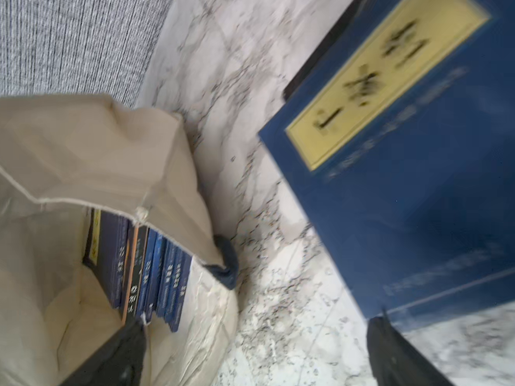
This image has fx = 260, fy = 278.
1. What's the spacing between the jaw tips and the bagged books at pixel (144, 276)?
11.1 inches
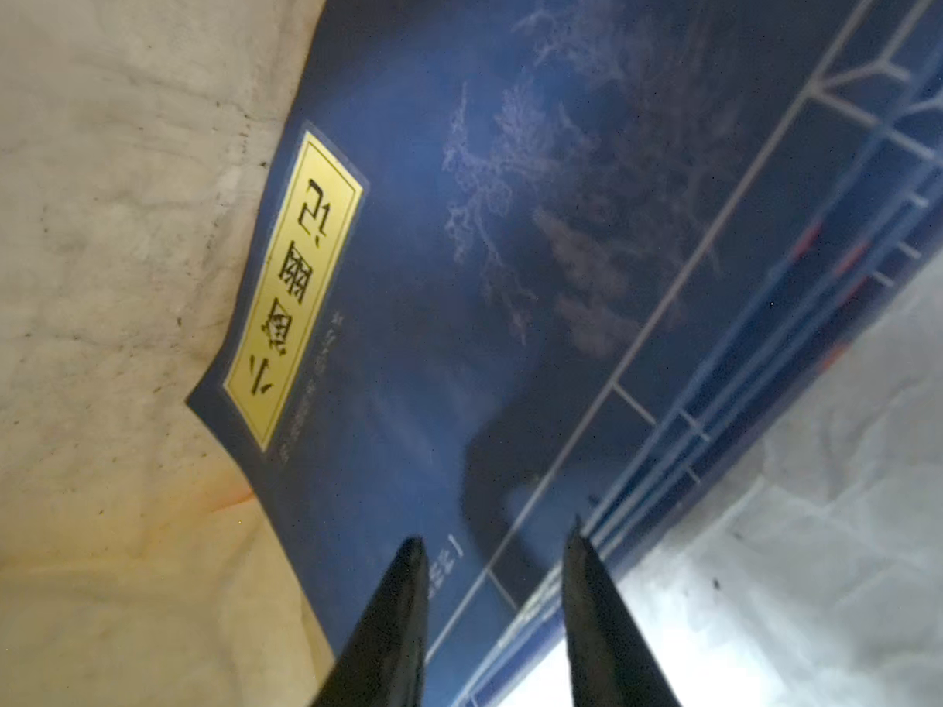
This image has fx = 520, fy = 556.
2. What's the spacing between the jaw tips and the canvas bag at pixel (12, 227)?
5.6 inches
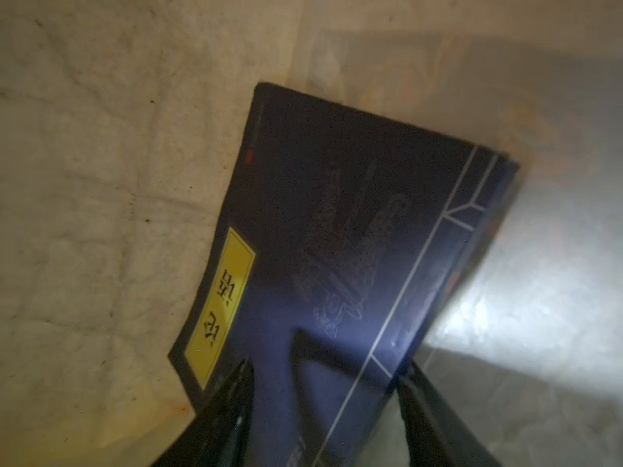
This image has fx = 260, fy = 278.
3. What's the spacing between the jaw tips and the navy book at pixel (345, 242)?
1.9 inches
